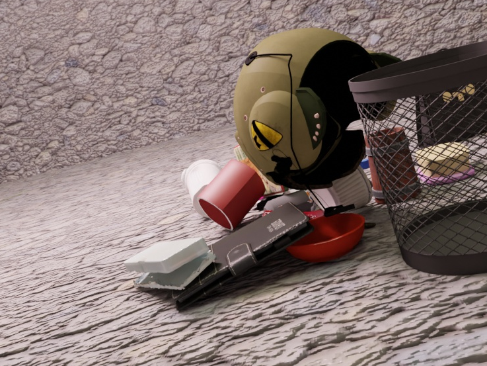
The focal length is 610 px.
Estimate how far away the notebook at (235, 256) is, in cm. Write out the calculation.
Edge pixels: (173, 294), (307, 216)
True span parallel to the image plane ~ 21.7 cm
Apparent span = sqrt((307 - 173)**2 + (294 - 216)**2) = 155 px
Distance = focal length * true span / apparent span = 610 * 21.7 / 155 = 85.4 cm
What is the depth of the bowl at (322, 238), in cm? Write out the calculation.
Edge pixels: (287, 247), (362, 236)
True span parallel to the image plane ~ 10.6 cm
Apparent span = sqrt((362 - 287)**2 + (247 - 236)**2) = 76 px
Distance = focal length * true span / apparent span = 610 * 10.6 / 76 = 85.1 cm
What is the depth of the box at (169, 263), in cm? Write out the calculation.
Edge pixels: (125, 266), (214, 255)
True span parallel to the image plane ~ 12.8 cm
Apparent span = sqrt((214 - 125)**2 + (266 - 255)**2) = 90 px
Distance = focal length * true span / apparent span = 610 * 12.8 / 90 = 86.8 cm
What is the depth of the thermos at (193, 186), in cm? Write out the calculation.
Edge pixels: (212, 160), (198, 212)
True span parallel to the image plane ~ 11.8 cm
Apparent span = sqrt((212 - 198)**2 + (212 - 160)**2) = 54 px
Distance = focal length * true span / apparent span = 610 * 11.8 / 54 = 133.3 cm
